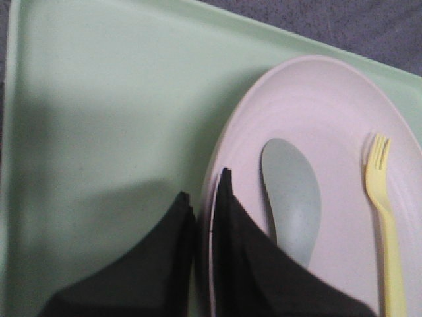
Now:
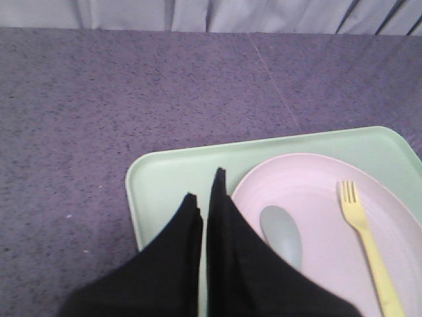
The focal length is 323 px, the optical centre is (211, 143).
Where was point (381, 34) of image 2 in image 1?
out of view
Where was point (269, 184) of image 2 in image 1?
[287, 107]
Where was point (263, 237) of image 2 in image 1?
[260, 191]
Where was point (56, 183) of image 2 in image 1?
out of view
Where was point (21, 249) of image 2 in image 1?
out of view
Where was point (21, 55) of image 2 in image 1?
out of view
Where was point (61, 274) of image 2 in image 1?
out of view
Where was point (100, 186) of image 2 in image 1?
out of view
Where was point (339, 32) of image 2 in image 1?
out of view
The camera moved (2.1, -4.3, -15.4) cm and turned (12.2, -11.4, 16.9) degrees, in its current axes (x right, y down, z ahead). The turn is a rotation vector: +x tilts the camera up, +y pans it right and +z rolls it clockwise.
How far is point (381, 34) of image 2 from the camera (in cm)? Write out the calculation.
In image 1: out of view, so can't triangulate
Depth ≈ 62.5 cm
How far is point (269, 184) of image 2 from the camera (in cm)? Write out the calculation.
In image 1: (287, 107)
Lens distortion: small
Without the rotation = (287, 107) rotated by (-12.2, 11.4, -16.9) degrees = (353, 143)
Shift in x = 353 − 269 = 84 px
Pixels from centre = 353 − 211 = 142 px
Depth = (focal length × move right − pixels from centre × move ahead) / shift = (323 × 2.1 − 142 × (-15.4)) / 84 = (678.3 − (-2186.8)) / 84 = 2865.1 / 84 = 34.1 cm
